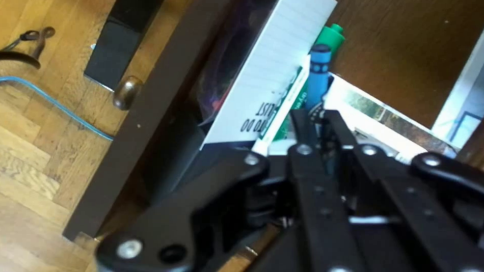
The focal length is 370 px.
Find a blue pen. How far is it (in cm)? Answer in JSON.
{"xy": [320, 52], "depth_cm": 15.0}
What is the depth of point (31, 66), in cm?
90.2
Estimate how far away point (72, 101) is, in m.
0.910
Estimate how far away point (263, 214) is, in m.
0.123
